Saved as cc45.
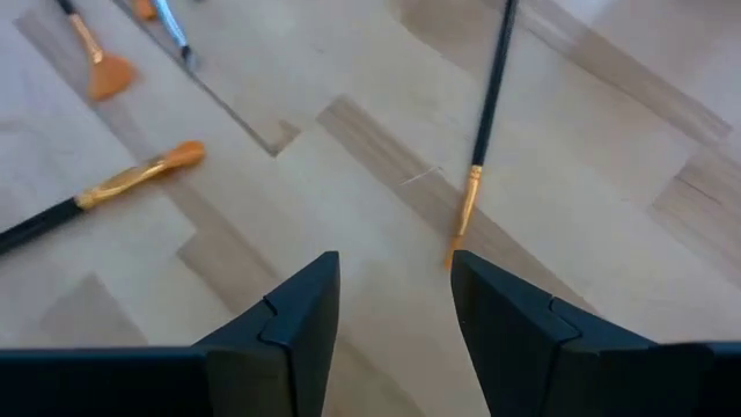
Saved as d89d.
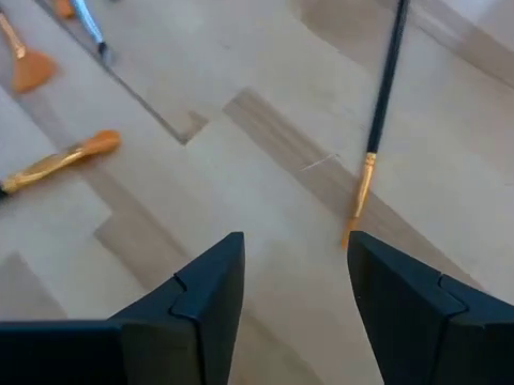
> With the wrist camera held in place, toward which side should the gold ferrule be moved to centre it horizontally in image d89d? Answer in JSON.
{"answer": "right"}
